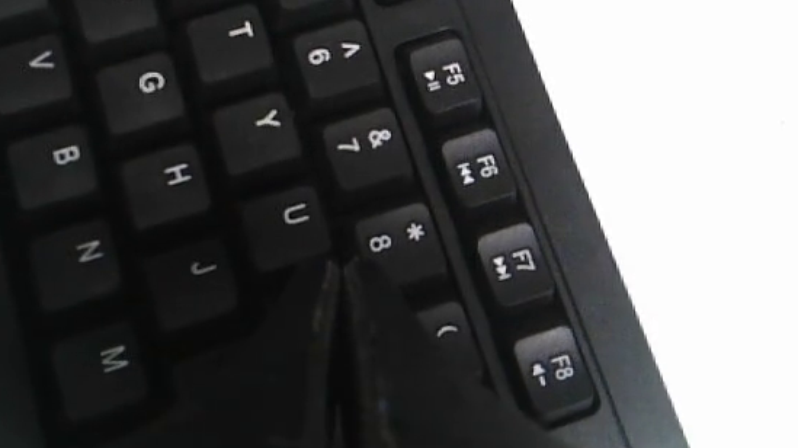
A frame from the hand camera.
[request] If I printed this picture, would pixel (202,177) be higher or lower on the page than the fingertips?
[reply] higher
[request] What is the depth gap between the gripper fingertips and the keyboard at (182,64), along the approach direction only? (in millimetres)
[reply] 35 millimetres
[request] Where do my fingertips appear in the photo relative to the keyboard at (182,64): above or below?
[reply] below
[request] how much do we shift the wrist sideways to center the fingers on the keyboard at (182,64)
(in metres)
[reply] left 0.030 metres
